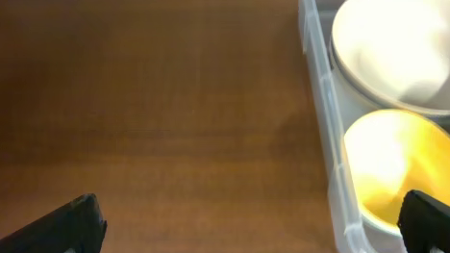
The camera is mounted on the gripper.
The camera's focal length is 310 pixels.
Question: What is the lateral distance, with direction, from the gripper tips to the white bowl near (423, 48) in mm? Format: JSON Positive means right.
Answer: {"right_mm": 231}

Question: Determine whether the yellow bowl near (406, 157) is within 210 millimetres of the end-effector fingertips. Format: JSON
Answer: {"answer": false}

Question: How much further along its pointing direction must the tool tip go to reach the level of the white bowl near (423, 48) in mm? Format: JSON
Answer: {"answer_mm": 344}

